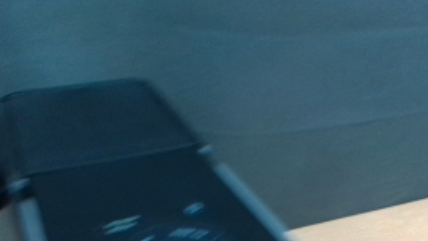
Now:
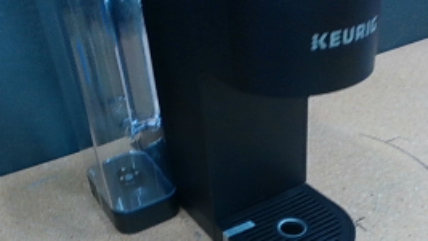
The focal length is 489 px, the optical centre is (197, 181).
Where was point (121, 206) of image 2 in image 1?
out of view
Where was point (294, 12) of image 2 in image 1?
out of view
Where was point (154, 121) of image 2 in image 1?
out of view
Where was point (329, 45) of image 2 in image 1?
out of view
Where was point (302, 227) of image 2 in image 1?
out of view
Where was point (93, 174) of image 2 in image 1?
out of view
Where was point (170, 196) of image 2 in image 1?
out of view
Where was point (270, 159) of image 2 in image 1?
out of view
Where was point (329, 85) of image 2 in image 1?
out of view
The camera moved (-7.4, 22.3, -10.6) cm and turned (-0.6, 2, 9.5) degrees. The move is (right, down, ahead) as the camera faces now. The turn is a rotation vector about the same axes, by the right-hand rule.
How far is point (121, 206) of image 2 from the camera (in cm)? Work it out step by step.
Same point in image 1: out of view, so can't triangulate
Estimated depth ≈ 52.2 cm
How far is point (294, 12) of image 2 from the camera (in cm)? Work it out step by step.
Same point in image 1: out of view, so can't triangulate
Estimated depth ≈ 30.7 cm
